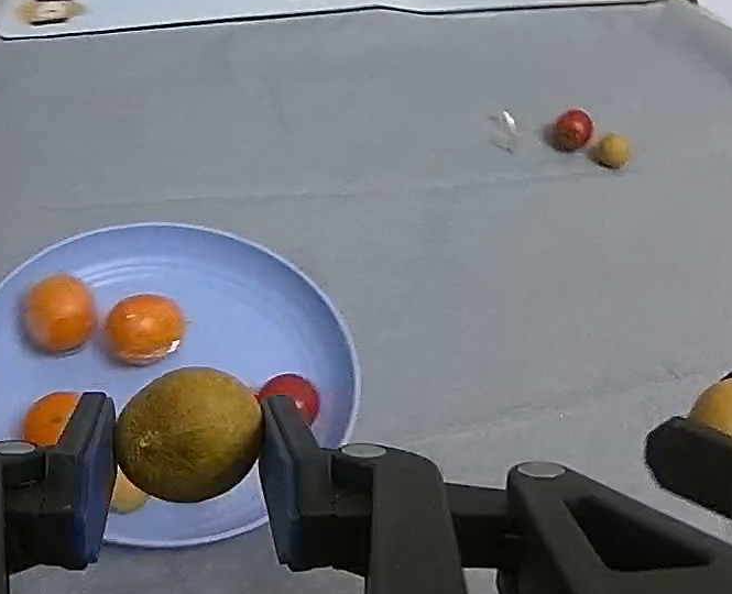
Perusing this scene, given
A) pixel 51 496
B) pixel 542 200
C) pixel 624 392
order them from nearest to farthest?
pixel 51 496 < pixel 624 392 < pixel 542 200

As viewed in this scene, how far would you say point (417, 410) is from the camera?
1.442 feet

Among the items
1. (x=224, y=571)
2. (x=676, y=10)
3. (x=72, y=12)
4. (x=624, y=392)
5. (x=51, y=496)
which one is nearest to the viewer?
(x=51, y=496)

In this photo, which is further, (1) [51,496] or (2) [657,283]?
(2) [657,283]

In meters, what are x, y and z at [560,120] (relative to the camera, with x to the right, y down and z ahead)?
(0.153, -0.131, 0.611)

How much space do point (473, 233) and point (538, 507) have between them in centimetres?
45.2

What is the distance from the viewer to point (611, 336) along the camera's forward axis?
0.500 m

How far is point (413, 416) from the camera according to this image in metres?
0.438

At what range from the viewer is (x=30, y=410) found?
356 mm

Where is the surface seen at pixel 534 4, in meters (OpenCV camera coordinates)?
(0.167, -0.267, 0.728)

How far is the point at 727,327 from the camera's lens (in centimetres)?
52.1

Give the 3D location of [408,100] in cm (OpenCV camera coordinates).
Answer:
(3.5, -14.9, 61.9)

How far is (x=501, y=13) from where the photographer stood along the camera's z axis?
71.4 cm

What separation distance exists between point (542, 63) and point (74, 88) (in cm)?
39.0

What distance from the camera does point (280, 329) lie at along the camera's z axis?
44.5 cm

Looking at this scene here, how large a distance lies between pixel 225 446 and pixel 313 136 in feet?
1.529

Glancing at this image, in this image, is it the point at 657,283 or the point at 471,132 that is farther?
the point at 471,132

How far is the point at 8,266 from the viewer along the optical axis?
0.435 metres

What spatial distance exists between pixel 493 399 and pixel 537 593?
1.220ft

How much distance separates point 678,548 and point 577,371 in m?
0.401

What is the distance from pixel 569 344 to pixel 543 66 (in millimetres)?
292

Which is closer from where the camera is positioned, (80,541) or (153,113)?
(80,541)

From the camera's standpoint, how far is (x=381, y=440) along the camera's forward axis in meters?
0.423
